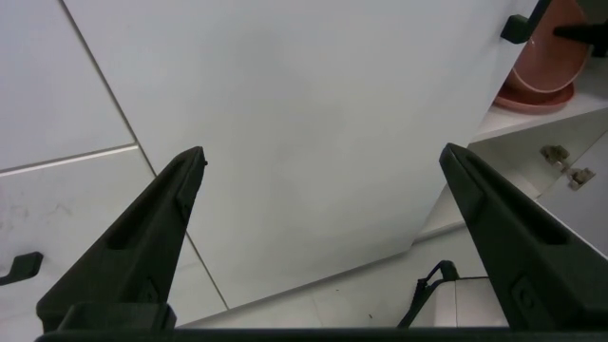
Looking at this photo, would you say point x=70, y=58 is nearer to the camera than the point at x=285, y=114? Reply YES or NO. YES
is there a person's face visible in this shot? No, none visible.
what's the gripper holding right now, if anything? Nothing, the jaws are open and empty.
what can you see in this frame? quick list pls White cabinet doors with dark handles, a metal hinge, reddish-pink dishware on a white shelf, a white object with a black cord or handle, and black gripper fingers.
